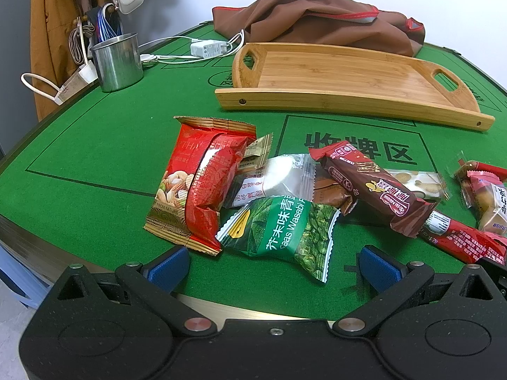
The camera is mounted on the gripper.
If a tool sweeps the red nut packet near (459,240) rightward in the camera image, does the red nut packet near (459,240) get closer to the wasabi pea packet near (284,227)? no
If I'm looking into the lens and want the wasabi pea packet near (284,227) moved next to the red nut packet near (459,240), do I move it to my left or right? left
